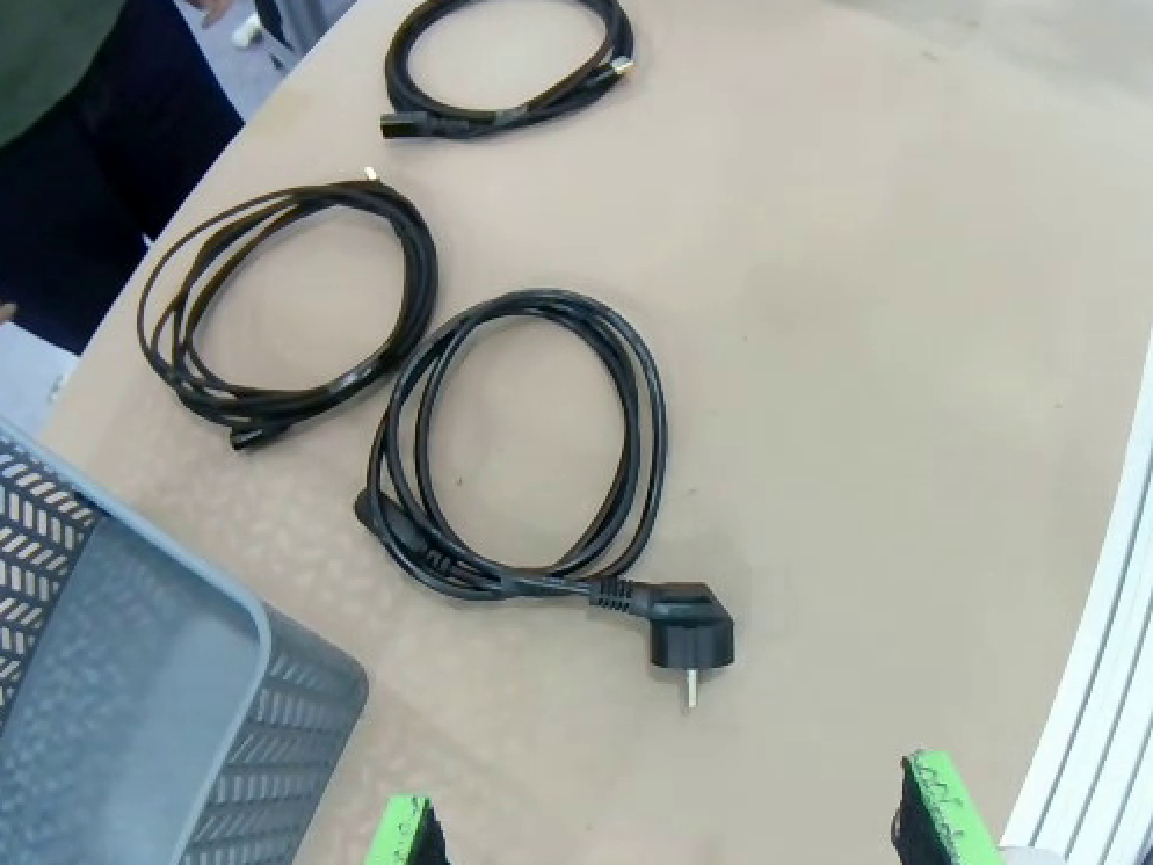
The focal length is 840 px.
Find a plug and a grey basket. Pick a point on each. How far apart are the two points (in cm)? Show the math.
Plug: pixel (690, 641), depth ≈ 35.5 cm
Grey basket: pixel (165, 722), depth ≈ 37.4 cm
Gap across the image ≈ 27.5 cm
Depth gap = 37.4 - 35.5 = 1.9 cm
Total distance = √(gap across the image² + depth gap²) = √(27.5² + 1.9²) = 27.6 cm
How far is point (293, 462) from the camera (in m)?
0.41
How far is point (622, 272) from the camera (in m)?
0.44
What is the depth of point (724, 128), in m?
0.47
